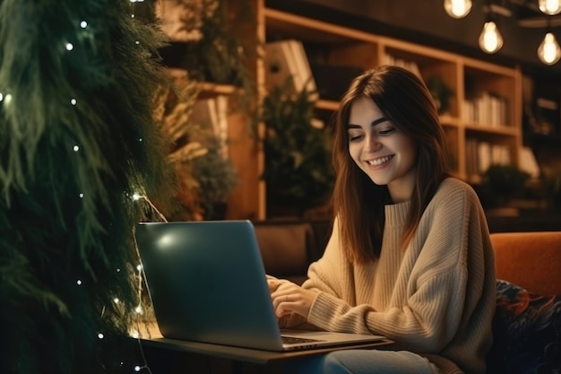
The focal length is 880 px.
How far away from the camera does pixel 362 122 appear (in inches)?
83.1

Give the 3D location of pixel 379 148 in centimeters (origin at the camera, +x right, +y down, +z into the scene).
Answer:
(23, -9, 208)

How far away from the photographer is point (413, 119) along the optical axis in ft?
6.77

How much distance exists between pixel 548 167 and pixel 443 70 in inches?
67.8

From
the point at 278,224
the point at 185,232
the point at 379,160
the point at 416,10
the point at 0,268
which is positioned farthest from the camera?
the point at 416,10

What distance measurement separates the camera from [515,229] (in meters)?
3.48

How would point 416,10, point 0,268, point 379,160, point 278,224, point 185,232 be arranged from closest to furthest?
point 0,268 → point 185,232 → point 379,160 → point 278,224 → point 416,10

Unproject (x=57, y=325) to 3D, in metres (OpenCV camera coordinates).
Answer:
(-0.39, 0.24, 1.52)

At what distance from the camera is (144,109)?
5.48 feet

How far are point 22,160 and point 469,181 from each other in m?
4.43

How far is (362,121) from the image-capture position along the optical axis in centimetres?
211

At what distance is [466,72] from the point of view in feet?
19.1

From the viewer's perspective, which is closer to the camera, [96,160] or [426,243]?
[96,160]

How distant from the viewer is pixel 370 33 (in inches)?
186

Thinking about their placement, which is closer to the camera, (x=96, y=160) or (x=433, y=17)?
(x=96, y=160)

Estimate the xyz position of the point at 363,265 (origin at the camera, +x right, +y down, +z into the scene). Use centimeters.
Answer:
(21, 20, 220)

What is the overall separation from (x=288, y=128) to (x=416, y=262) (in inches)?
77.6

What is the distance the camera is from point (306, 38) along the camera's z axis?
4.54 m

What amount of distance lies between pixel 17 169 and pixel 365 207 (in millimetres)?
1053

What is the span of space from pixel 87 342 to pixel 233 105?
7.25 feet

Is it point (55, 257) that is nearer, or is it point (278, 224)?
point (55, 257)

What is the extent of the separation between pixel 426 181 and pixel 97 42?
90cm

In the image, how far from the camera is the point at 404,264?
2004 mm
